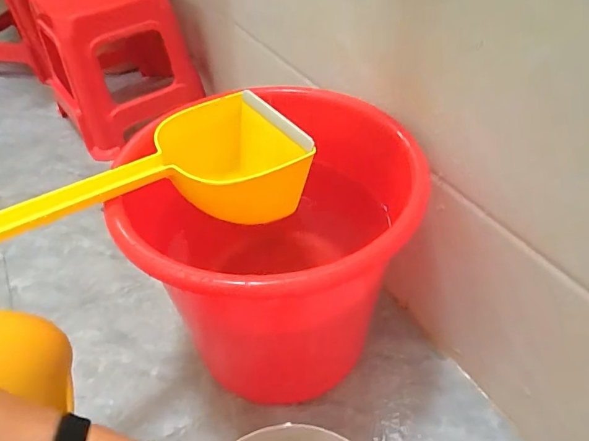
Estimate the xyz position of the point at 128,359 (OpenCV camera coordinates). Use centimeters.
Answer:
(-27.1, 22.8, 72.0)

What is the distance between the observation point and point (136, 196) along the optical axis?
64.7cm

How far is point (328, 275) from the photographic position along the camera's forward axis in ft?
1.308

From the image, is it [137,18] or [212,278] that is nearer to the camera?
[212,278]

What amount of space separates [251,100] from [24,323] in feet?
1.222

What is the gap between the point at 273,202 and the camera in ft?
1.897

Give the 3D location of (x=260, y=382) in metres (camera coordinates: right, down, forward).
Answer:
(-0.048, 0.233, 0.632)

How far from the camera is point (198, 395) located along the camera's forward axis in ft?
2.213

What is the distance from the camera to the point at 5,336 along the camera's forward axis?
39.2 cm

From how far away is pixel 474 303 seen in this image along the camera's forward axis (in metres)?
0.619

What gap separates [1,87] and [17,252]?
747 mm

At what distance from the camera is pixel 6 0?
1.264 meters

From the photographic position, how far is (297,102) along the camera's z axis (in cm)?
63.7

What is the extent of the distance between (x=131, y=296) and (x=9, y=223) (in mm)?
447

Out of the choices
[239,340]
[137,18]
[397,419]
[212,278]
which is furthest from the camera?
[137,18]

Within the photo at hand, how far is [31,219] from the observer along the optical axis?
0.427 meters

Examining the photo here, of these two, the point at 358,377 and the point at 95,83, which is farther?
the point at 95,83

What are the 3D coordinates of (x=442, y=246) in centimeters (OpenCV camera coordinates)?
(21.0, 3.7, 62.4)

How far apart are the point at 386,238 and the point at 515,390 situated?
0.360 metres

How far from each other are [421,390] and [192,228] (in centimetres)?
43.2

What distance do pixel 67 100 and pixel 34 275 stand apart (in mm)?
484

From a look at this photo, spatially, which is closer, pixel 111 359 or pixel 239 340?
pixel 239 340

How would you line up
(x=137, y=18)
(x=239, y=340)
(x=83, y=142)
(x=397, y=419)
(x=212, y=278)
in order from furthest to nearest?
(x=83, y=142), (x=137, y=18), (x=397, y=419), (x=239, y=340), (x=212, y=278)
